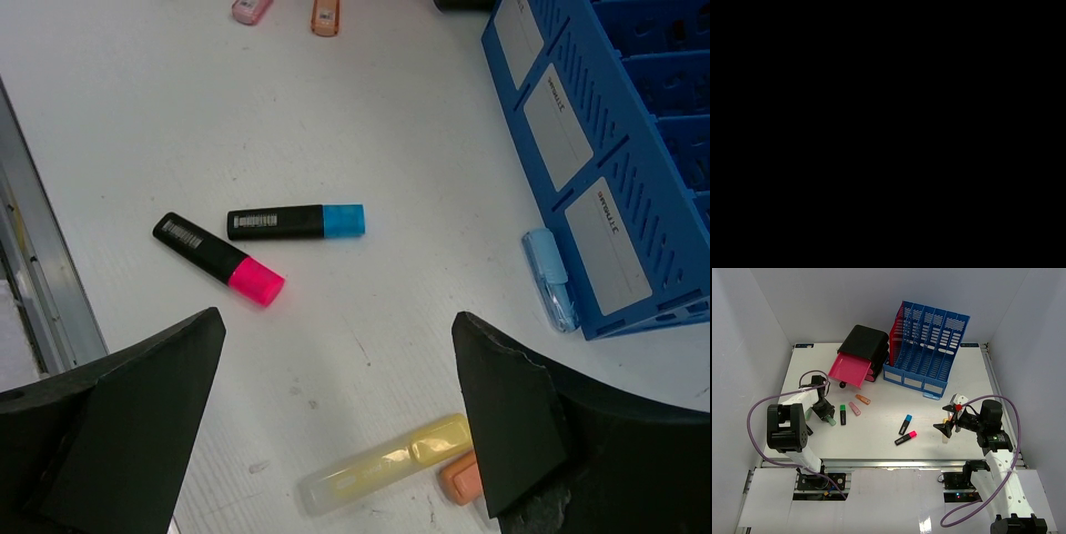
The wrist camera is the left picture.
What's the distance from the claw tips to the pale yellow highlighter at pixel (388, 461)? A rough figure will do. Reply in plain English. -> Roughly 17 centimetres.
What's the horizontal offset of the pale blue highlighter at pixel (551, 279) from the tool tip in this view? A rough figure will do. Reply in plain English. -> Something like 16 centimetres right.
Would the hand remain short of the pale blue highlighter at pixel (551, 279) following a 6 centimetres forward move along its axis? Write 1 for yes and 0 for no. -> 1
